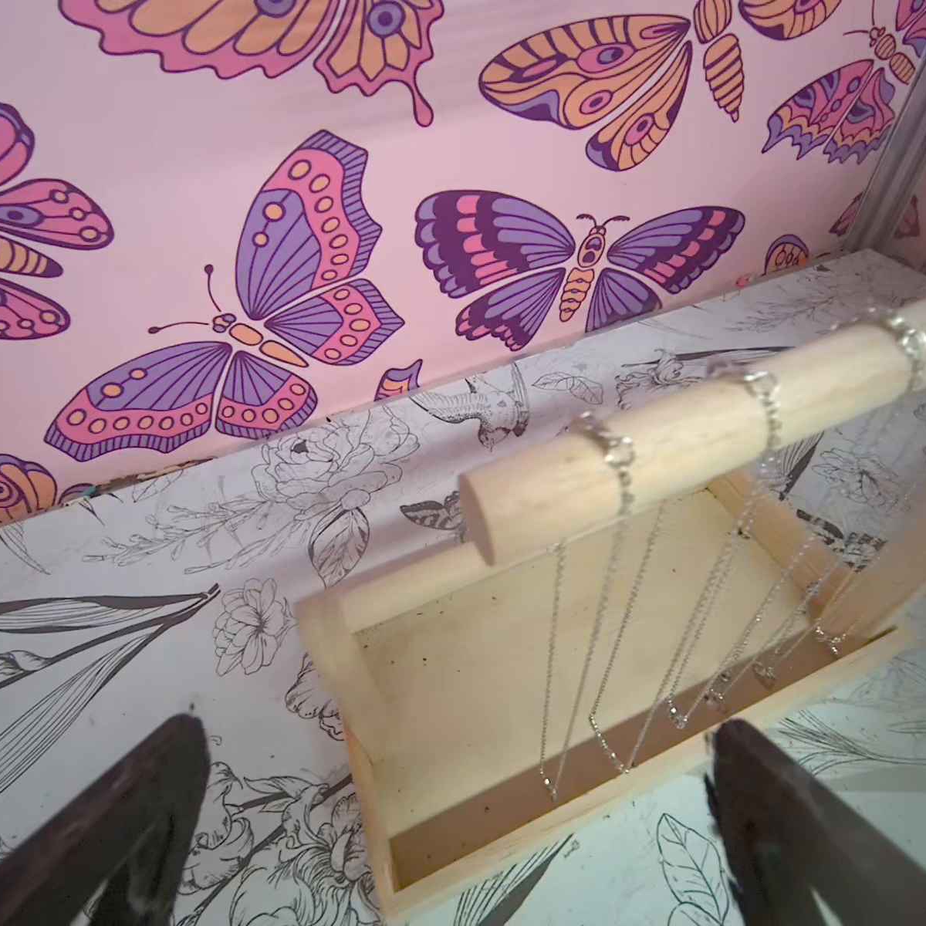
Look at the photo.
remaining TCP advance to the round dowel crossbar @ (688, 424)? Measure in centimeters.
~3.1 centimeters

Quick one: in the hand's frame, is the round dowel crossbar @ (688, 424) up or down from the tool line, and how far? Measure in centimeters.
up: 4.7 centimeters

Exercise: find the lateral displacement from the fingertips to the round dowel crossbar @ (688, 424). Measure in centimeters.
right: 4.5 centimeters

